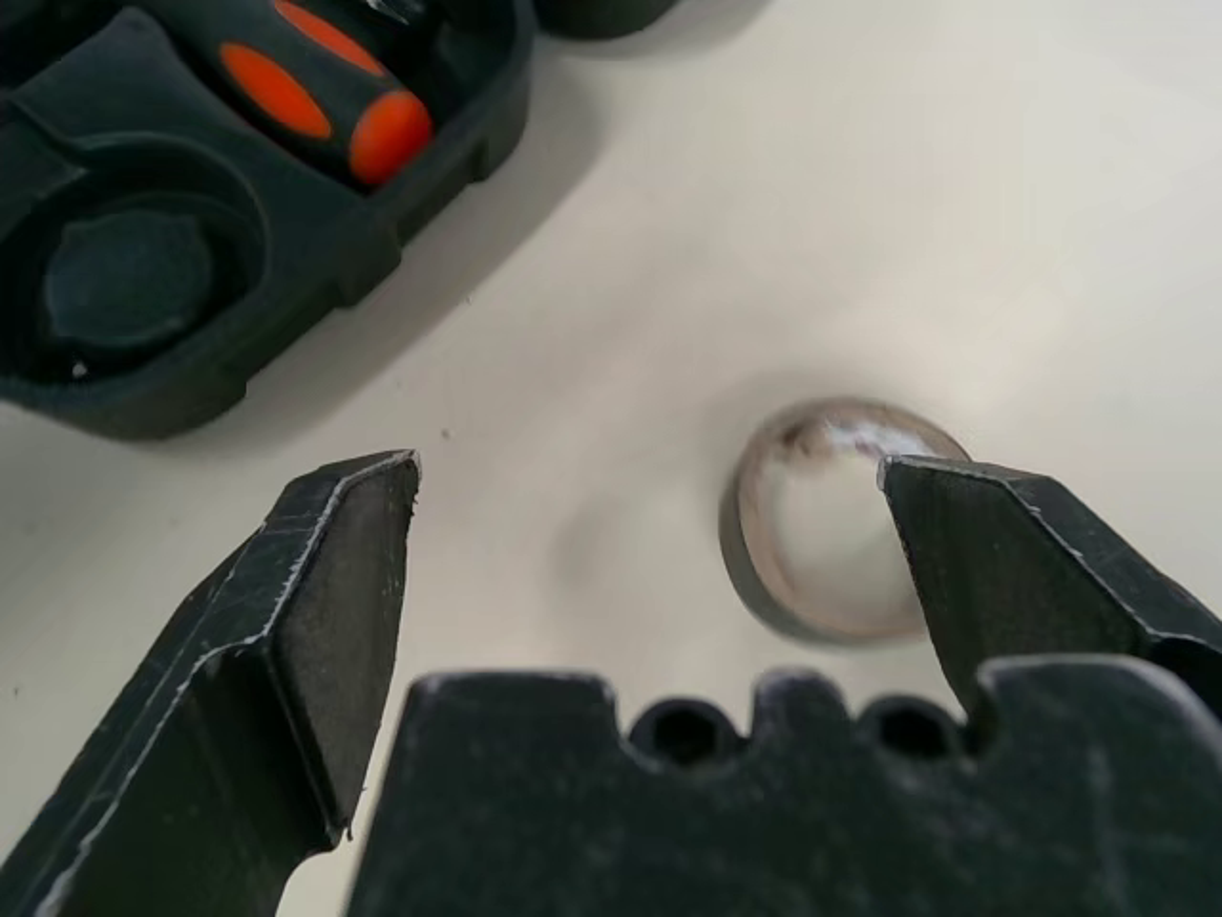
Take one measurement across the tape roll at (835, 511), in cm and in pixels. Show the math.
Real size ~ 5.3 cm
Edge pixels: (804, 638), (864, 400)
Size in the image = sqrt((864 - 804)**2 + (638 - 400)**2) = 245 px
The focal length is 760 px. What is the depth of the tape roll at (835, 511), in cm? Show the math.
Distance from the camera = focal length * real size / size in the image = 760 * 5.3 / 245 = 16.4 cm
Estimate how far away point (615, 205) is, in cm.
18.2
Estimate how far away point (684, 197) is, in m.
0.185
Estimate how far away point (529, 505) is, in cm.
15.7
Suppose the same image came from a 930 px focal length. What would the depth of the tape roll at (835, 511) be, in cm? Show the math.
Distance from the camera = focal length * real size / size in the image = 930 * 5.3 / 245 = 20.1 cm
